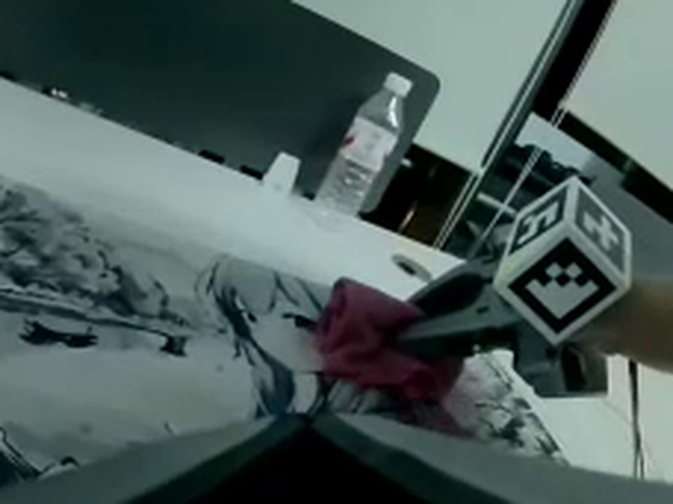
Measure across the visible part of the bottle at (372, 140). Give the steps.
Physical size ≈ 20.3 cm
Endpoints: (334, 214), (404, 82)
Size in the image = √((404 - 334)² + (214 - 82)²) = 149 px
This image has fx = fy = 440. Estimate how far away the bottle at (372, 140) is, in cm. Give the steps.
Depth = focal length × physical size / size in the image = 440 × 20.3 / 149 = 59.9 cm
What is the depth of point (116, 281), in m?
0.320
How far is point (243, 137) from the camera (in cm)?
63.2
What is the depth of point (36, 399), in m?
0.203
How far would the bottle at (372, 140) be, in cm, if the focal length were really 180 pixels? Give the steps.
Depth = focal length × physical size / size in the image = 180 × 20.3 / 149 = 24.5 cm
